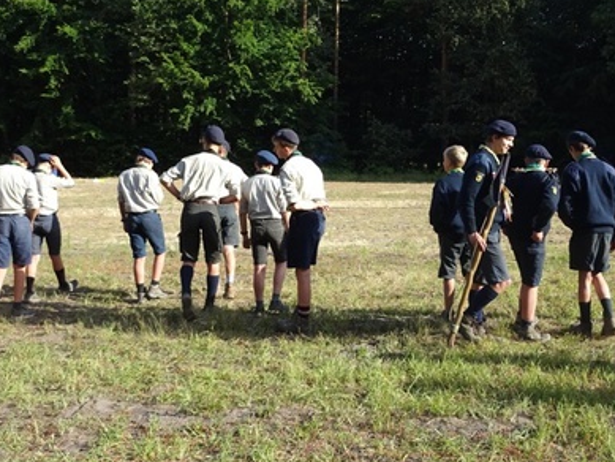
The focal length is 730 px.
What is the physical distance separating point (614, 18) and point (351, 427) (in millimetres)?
36862

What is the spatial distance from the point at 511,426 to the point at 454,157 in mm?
3390

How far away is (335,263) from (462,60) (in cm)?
3138

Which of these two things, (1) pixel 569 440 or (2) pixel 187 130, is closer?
(1) pixel 569 440

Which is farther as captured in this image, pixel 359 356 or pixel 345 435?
pixel 359 356

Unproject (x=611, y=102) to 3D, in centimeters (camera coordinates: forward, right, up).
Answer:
(3899, 1660, 705)

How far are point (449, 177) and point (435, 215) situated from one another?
402 mm

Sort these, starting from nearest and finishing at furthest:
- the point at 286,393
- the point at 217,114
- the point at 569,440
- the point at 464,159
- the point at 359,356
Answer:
the point at 569,440, the point at 286,393, the point at 359,356, the point at 464,159, the point at 217,114

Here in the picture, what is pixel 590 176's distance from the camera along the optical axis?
6559 mm

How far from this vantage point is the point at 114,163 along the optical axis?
137 feet

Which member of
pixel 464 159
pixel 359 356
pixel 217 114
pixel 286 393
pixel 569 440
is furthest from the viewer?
pixel 217 114

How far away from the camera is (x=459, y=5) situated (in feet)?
130

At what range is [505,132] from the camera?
648 cm

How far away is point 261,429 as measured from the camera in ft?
14.9

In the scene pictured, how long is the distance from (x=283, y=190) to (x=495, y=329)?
2.43 meters

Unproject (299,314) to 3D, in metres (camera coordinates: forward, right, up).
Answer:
(7.15, -0.07, -0.80)

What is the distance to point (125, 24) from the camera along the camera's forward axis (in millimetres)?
42112

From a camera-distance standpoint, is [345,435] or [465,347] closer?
[345,435]

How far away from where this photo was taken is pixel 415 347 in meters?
6.35

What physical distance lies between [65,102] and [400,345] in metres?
38.8

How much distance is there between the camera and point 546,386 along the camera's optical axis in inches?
203

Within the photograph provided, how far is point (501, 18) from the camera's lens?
128 ft

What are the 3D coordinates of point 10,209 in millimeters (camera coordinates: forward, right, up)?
(7560, -3025, 224)
